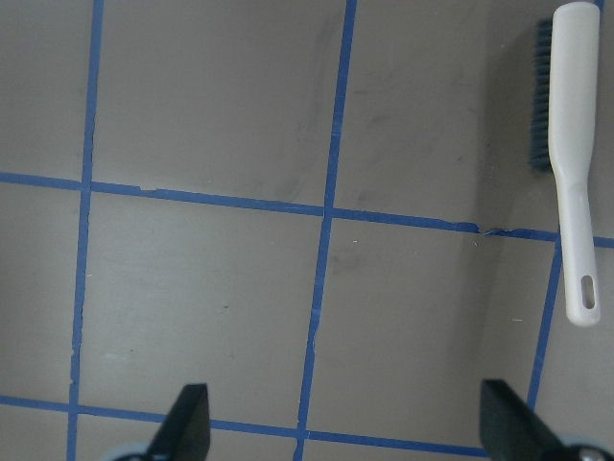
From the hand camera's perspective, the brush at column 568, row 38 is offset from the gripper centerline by 20 centimeters up.
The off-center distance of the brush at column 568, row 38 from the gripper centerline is 21 centimeters right.
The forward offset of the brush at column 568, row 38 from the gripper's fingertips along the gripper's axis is 24 centimeters.
